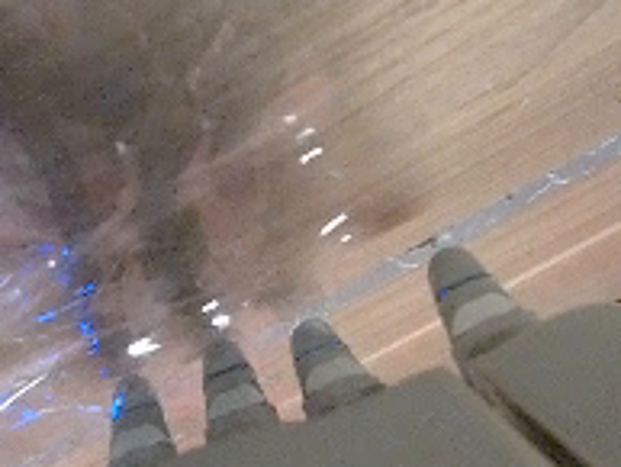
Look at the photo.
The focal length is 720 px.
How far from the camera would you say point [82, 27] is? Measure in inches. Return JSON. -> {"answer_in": 3.6}
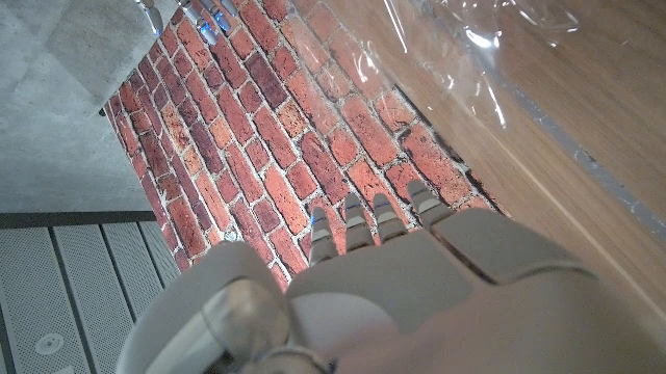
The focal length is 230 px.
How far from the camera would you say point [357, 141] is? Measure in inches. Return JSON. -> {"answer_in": 21.8}
